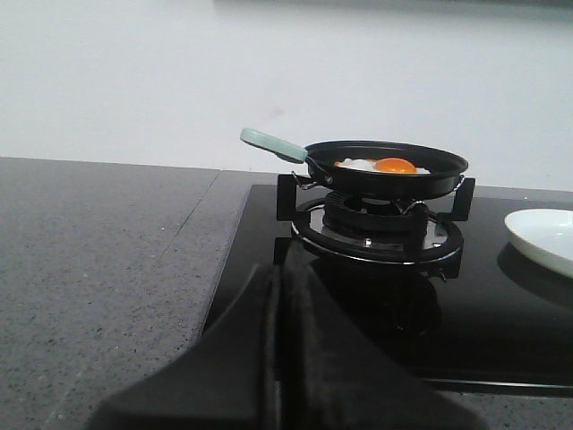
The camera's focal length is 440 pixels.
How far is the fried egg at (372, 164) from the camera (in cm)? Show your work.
Actual size ≈ 8.4 cm
Edge pixels: (334, 163), (415, 166)
Size in pixels = √((415 − 334)² + (166 − 163)²) = 81 px
Distance = focal length × actual size ÷ size in pixels = 440 × 8.4 ÷ 81 = 45.6 cm
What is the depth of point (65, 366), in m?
0.26
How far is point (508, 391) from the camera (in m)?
0.26
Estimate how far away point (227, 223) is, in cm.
49.7
